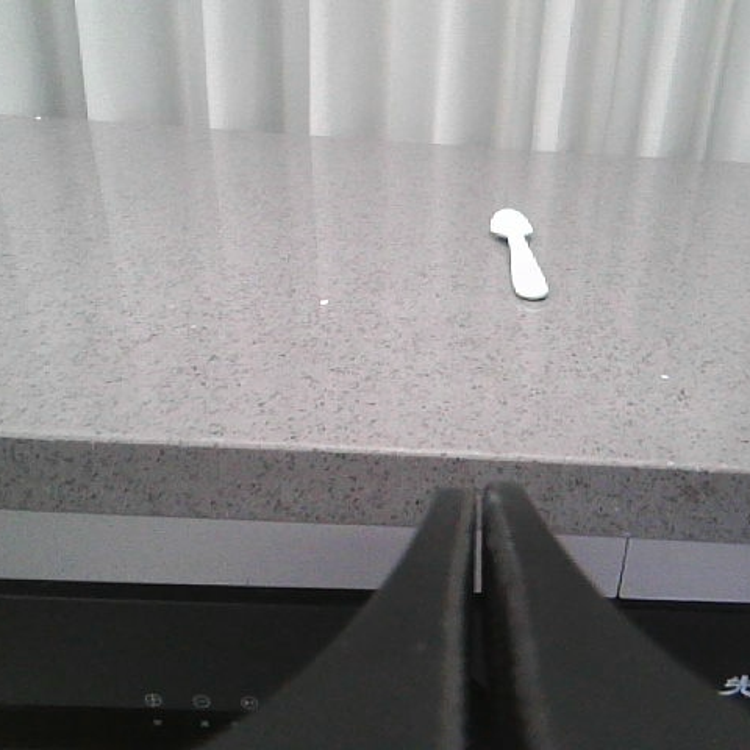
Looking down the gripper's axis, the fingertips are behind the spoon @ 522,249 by 438 mm.
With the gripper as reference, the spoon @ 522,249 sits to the right.
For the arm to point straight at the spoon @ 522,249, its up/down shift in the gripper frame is 69 mm down.
